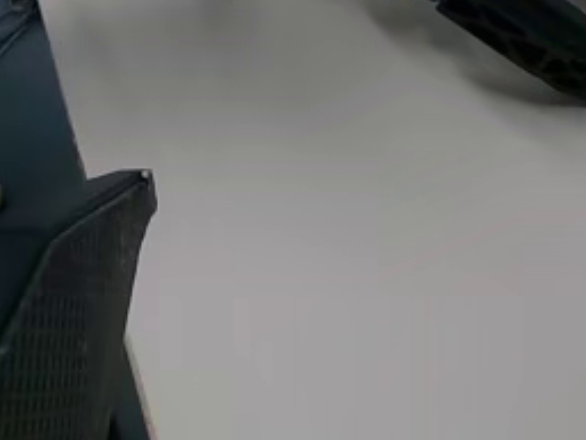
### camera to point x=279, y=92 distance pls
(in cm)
32.0

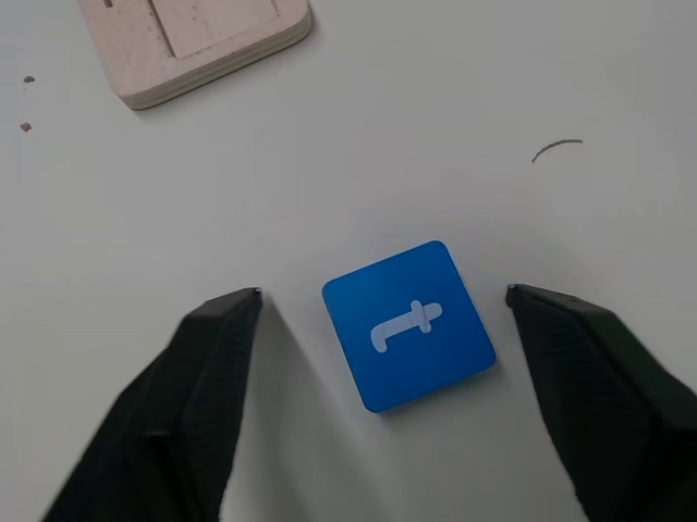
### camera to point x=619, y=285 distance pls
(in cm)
9.9

